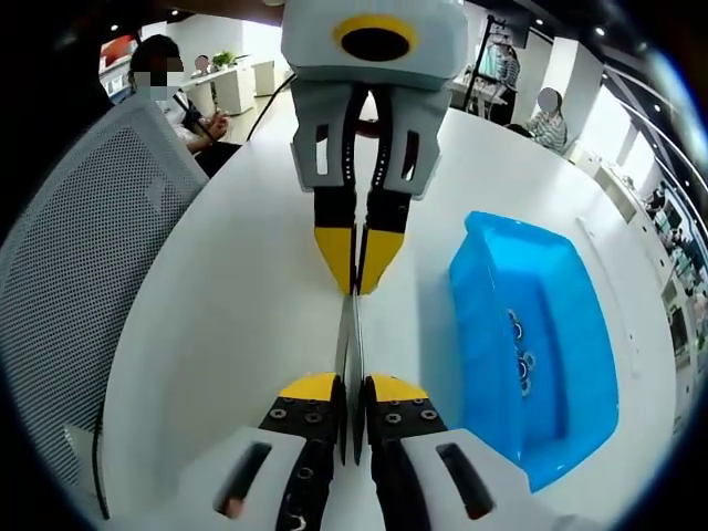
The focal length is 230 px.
- Looking at this photo, what's the depth of the spot at (242, 305) (m)? Tell me briefly.
- 0.142 m from the camera.
- Report the point-to-point distance between the spot at (252, 256) and the spot at (278, 293). Use m. Tell me briefly.
- Approximately 0.041 m.
- Relative to the camera, is the spot at (450, 138) farther off than the spot at (278, 293)?
- yes
